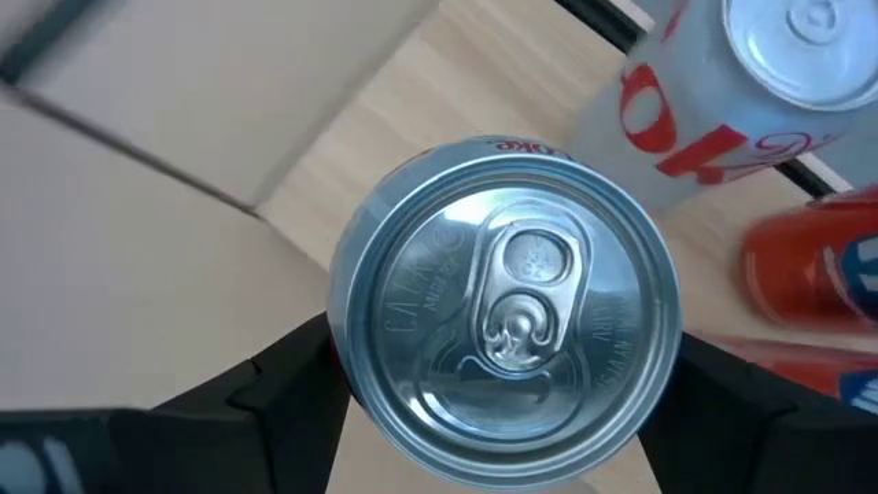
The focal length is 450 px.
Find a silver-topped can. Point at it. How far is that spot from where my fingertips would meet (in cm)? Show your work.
Where the fingertips would meet: pixel (489, 324), depth ≈ 10.9 cm
Silver-topped can: pixel (504, 310), depth ≈ 7.6 cm
Ahead = object depth - fingertip depth = 7.6 - 10.9 = -3.3 cm
Right of the fingertips ≈ -0.1 cm
Down from the fingertips ≈ -0.8 cm
Total distance = √(ahead² + right² + down²) = √((-3.3)² + (-0.1)² + (-0.8)²) = 3.4 cm
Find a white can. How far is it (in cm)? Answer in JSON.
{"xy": [742, 88], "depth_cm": 11.6}
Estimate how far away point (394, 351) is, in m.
0.078
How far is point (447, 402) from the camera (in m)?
0.078
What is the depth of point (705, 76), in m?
0.120
